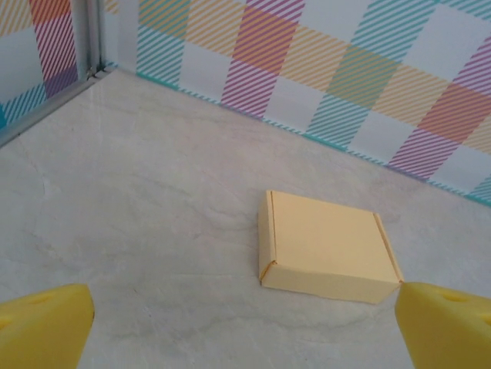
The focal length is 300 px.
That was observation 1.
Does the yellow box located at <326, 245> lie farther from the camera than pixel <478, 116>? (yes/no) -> no
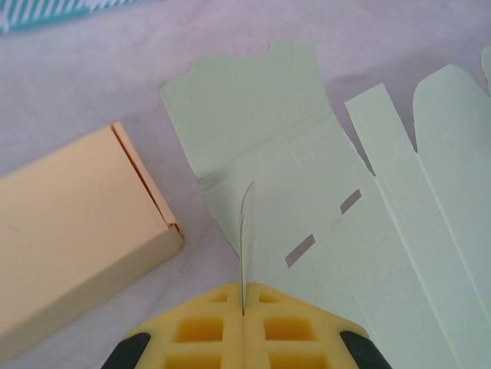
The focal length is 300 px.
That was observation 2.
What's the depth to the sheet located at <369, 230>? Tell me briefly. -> It's 16.6 cm away.
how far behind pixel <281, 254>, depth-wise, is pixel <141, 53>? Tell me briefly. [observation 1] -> About 24.5 cm.
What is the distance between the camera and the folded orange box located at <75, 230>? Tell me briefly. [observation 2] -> Looks like 20.3 cm.
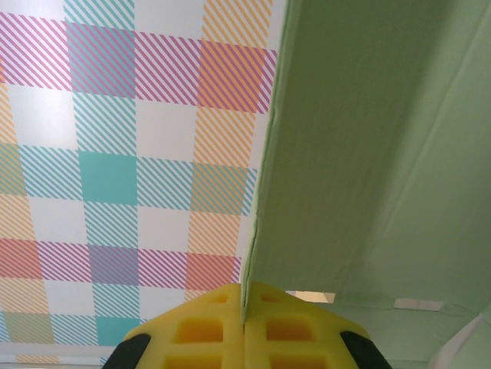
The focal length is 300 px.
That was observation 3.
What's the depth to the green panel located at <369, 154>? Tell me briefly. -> I'd estimate 8.0 cm.
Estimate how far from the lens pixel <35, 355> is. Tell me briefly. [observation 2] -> About 20.8 cm.
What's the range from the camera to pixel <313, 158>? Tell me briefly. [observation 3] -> Its depth is about 8.1 cm.
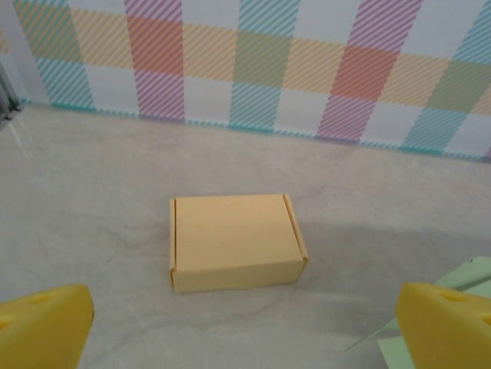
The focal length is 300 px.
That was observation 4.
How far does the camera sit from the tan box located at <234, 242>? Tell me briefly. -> Approximately 34.4 cm.
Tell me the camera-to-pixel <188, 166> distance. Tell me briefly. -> It's roughly 48.4 cm from the lens.
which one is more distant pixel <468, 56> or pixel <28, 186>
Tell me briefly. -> I think pixel <468, 56>.
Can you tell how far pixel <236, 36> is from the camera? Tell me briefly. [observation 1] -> Its depth is about 50.3 cm.
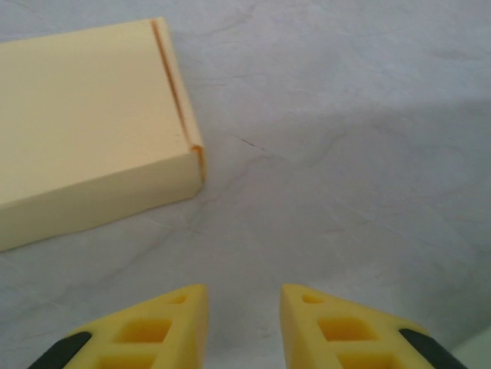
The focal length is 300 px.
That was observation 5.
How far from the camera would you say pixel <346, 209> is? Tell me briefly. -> It's 18.7 cm away.
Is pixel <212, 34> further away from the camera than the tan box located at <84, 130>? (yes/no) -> yes
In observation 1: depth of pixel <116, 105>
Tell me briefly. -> 47.2 cm from the camera.
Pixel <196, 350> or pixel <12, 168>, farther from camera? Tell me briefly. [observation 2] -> The more distant is pixel <12, 168>.
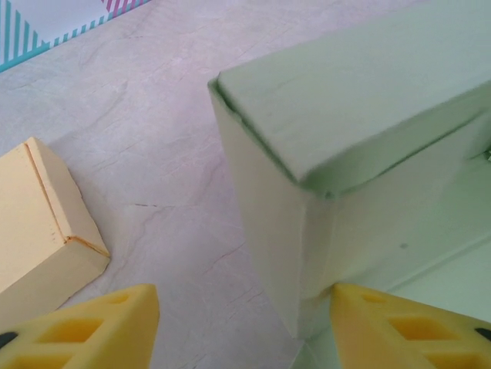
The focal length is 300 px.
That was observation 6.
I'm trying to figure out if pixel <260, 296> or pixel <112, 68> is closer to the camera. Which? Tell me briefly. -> I'd say pixel <260, 296>.
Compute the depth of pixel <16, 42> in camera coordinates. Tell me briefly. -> That's 35.7 cm.
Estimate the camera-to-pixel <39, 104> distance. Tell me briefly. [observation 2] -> I'd say 29.3 cm.
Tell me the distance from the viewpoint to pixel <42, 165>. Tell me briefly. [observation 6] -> Pixel <42, 165> sits about 20.5 cm away.
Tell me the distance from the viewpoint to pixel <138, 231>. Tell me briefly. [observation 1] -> It's roughly 32.7 cm from the lens.
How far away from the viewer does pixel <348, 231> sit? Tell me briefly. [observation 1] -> The depth is 35.8 cm.
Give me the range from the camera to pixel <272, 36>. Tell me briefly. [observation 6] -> Approximately 28.6 cm.
